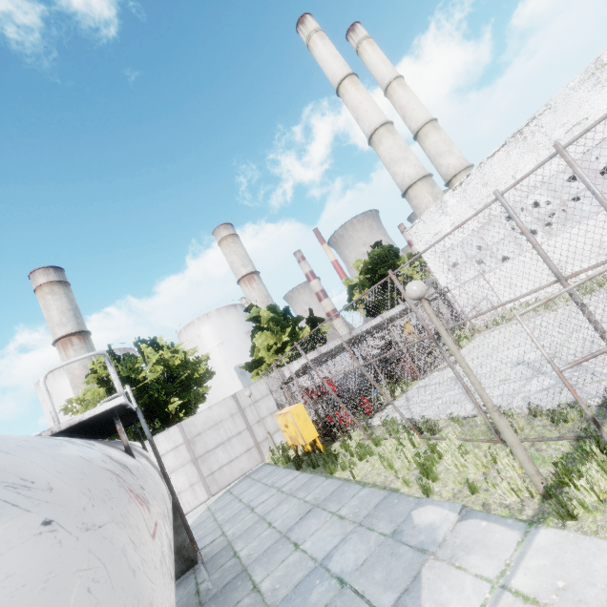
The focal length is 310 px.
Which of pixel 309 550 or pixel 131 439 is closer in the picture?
pixel 309 550

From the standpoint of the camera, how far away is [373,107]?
27.7 meters

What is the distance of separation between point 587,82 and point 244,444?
21776 mm

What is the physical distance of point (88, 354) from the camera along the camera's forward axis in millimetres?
4439

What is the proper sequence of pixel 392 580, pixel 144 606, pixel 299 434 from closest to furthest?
1. pixel 144 606
2. pixel 392 580
3. pixel 299 434

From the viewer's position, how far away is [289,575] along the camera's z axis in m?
5.59

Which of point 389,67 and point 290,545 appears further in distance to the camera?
point 389,67

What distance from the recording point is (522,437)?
580cm

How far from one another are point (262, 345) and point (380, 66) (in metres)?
32.7

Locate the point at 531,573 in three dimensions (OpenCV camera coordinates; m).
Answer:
(2.50, 2.96, 3.35)

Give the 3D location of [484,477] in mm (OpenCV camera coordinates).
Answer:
(3127, 3020, 5284)

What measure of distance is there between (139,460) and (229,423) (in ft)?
38.5

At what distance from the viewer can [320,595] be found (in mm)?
4710

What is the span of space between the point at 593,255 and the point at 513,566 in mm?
15817

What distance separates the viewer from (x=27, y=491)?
1.40 meters

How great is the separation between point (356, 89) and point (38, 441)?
1336 inches

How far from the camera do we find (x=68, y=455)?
214 centimetres

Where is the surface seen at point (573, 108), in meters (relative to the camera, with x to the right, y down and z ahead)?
(11.30, -8.17, 12.82)

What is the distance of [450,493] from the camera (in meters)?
5.35

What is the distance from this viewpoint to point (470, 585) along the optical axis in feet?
11.8

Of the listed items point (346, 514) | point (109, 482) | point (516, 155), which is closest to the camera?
point (109, 482)

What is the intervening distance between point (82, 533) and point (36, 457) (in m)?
0.56
